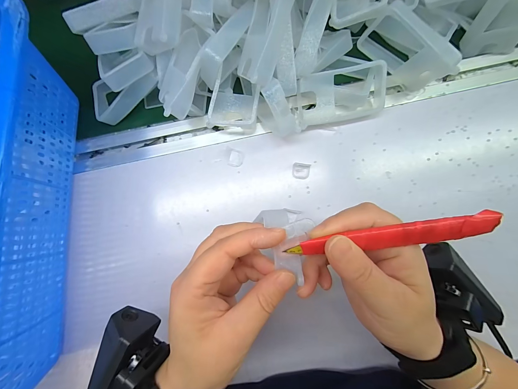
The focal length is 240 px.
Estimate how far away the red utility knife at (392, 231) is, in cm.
14.2
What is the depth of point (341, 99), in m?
0.259
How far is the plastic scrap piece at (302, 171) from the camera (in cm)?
27.7
